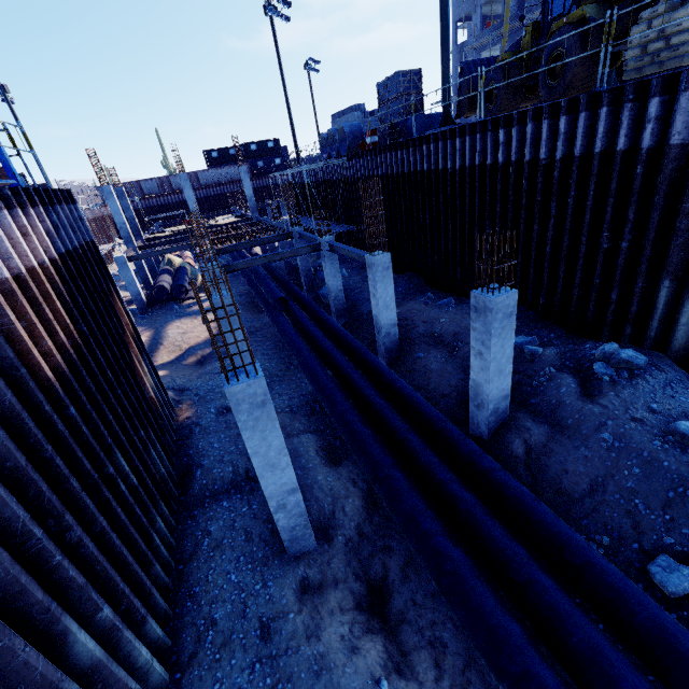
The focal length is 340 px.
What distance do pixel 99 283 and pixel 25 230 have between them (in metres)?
2.90

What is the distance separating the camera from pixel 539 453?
24.3 feet

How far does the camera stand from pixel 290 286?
19406 mm

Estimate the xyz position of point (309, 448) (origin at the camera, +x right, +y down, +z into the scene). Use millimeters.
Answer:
(-989, 2936, 9734)

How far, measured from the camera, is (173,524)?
8039mm

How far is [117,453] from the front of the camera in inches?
253

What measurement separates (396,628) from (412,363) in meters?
7.25

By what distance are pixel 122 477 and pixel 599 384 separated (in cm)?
1024

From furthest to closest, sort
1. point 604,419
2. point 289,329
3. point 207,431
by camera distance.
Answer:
point 289,329 > point 207,431 > point 604,419

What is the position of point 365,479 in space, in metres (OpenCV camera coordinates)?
(0.56, 3.59, 9.15)

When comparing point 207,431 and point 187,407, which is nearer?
point 207,431

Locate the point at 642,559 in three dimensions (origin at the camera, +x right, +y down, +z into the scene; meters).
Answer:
(4.99, 3.60, 5.77)

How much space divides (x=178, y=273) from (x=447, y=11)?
70.2ft

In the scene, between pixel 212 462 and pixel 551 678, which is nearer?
pixel 551 678

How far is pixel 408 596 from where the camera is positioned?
6.75m

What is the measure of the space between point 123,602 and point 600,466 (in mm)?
8591

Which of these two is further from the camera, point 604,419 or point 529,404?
point 529,404

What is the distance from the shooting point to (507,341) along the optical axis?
278 inches

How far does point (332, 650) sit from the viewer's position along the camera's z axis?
5.68m

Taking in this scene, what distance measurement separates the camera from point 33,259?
572cm

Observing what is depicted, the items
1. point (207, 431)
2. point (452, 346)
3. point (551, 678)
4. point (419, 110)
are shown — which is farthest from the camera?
point (419, 110)

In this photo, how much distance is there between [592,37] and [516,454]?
11149 millimetres

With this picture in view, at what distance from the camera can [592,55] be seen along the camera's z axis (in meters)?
9.57
